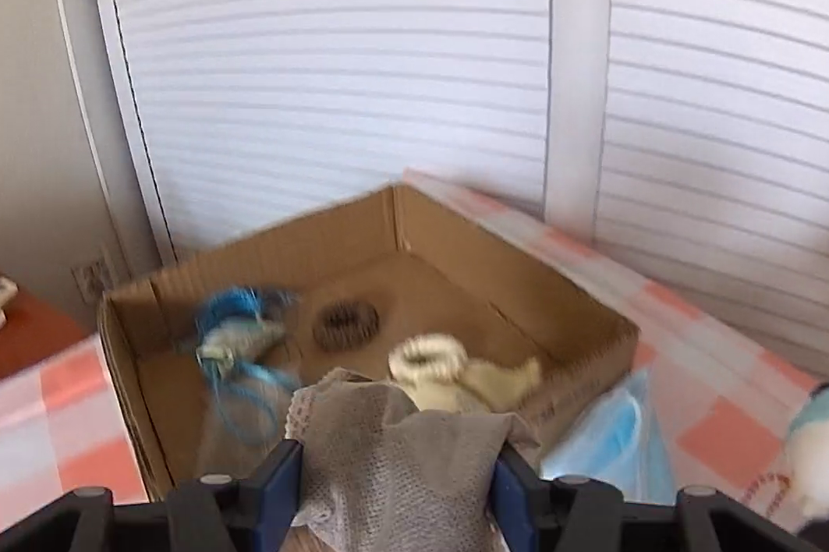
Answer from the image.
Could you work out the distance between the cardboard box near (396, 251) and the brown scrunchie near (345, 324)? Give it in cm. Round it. About 12 centimetres
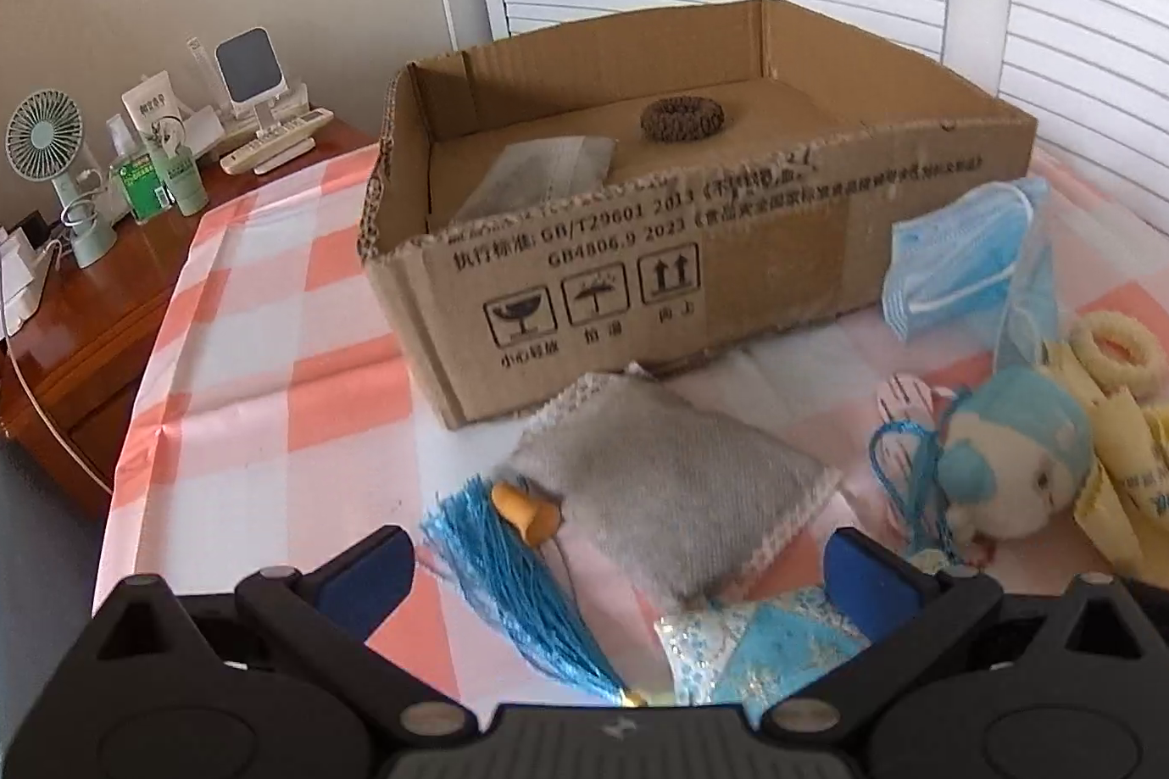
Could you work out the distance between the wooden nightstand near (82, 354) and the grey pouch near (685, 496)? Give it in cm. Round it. About 53 centimetres
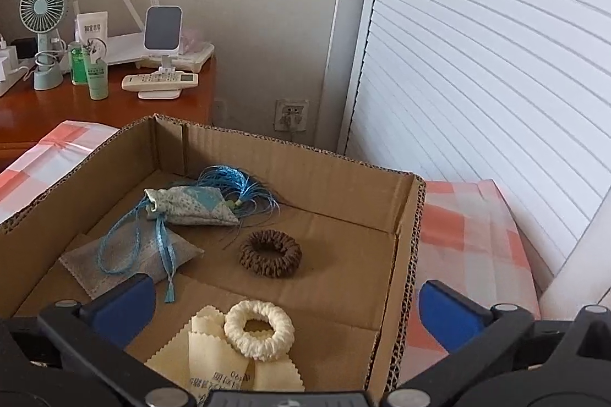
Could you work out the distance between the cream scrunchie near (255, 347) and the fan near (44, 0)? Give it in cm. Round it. About 72 centimetres
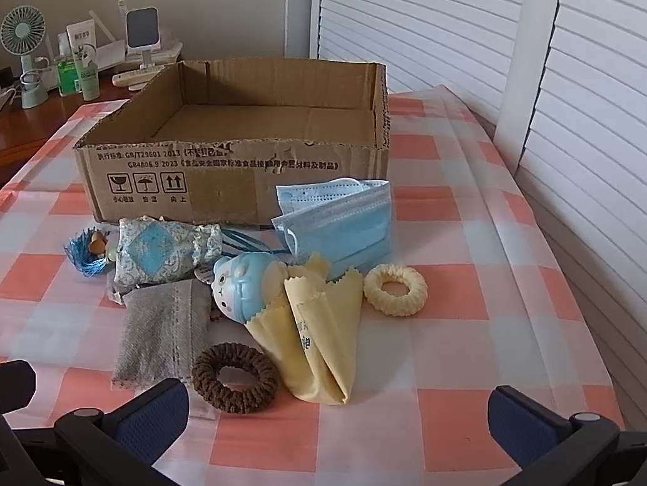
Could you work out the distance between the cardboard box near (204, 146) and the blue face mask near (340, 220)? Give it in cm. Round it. About 11 centimetres
